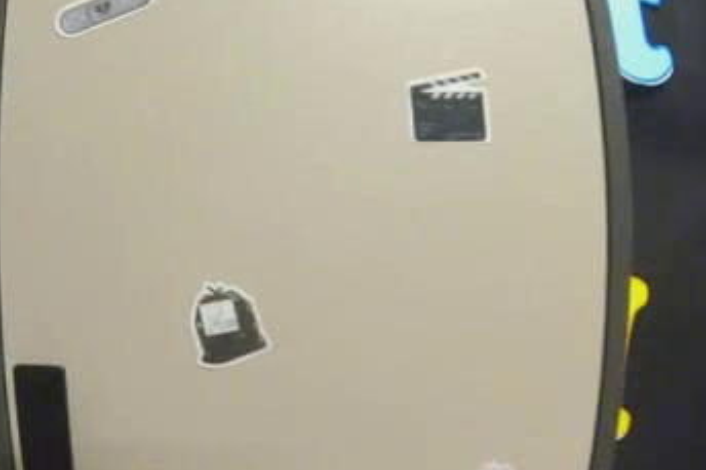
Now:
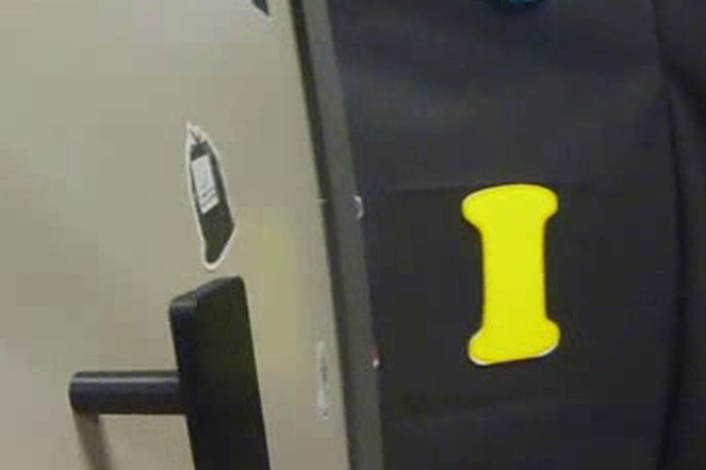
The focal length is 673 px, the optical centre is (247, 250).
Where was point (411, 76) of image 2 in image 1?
hidden
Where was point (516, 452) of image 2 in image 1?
out of view
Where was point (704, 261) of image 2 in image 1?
out of view
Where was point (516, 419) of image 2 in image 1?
out of view
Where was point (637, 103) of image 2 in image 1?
out of view
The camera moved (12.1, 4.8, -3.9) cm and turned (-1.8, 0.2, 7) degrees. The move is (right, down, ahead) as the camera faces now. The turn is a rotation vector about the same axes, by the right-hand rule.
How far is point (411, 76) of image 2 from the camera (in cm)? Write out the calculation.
Same point in image 1: hidden, so can't triangulate
Estimated depth ≈ 90.8 cm
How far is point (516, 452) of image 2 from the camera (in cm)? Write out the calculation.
Same point in image 1: out of view, so can't triangulate
Estimated depth ≈ 95.9 cm
